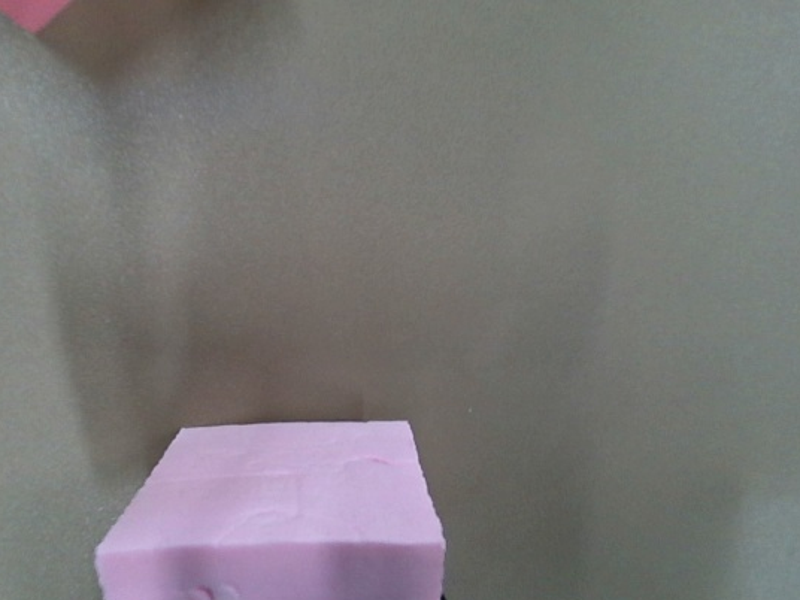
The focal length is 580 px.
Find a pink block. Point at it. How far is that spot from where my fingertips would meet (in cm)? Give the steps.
Where the fingertips would meet: at (297, 570), depth: about 16.4 cm
Pink block: at (269, 567), depth: about 10.0 cm
Forward = object depth - fingertip depth = 10.0 - 16.4 = -6.4 cm
Right of the fingertips: about -0.1 cm
Down from the fingertips: about -2.4 cm
Straight-line distance = sqrt(forward^2 + right^2 + down^2) = sqrt((-6.4)^2 + (-0.1)^2 + (-2.4)^2) = 6.8 cm
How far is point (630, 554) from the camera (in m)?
0.184
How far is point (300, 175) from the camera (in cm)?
14.3
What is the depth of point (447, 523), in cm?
17.3
